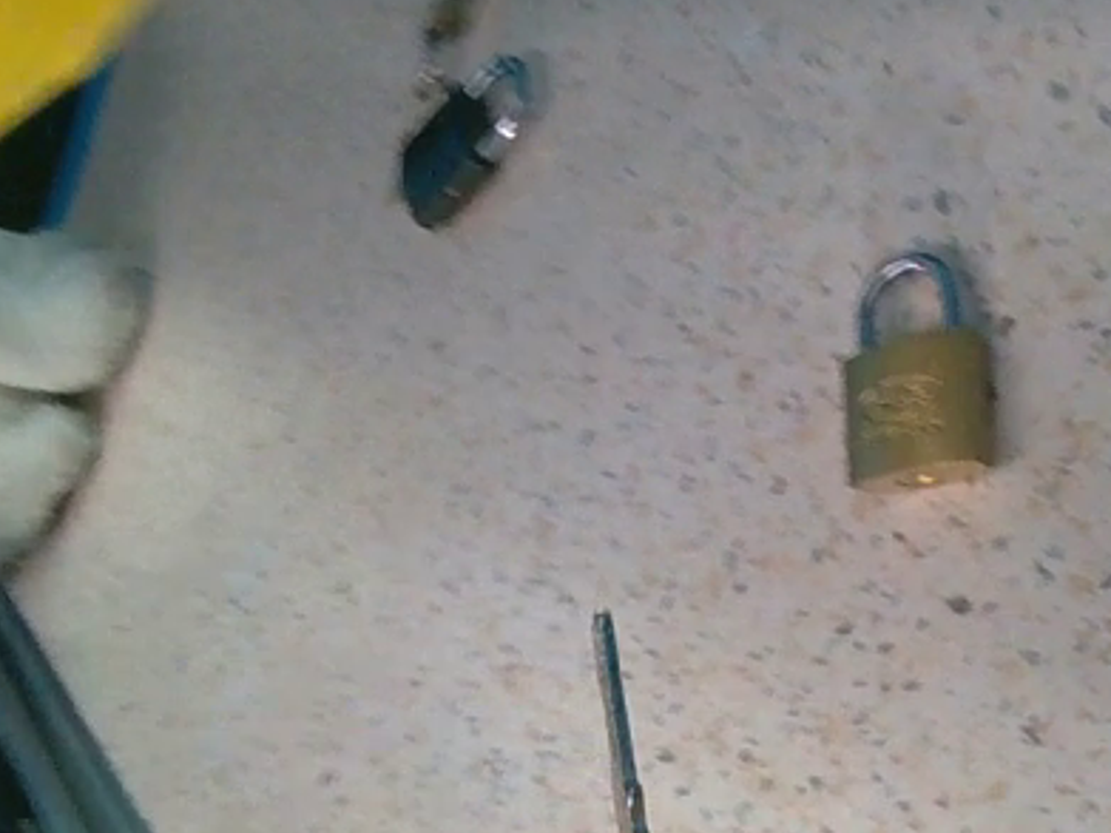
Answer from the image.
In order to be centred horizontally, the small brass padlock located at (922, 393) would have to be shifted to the left.
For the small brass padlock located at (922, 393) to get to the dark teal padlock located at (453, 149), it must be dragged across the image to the left.
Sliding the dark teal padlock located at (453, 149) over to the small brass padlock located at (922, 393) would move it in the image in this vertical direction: down.
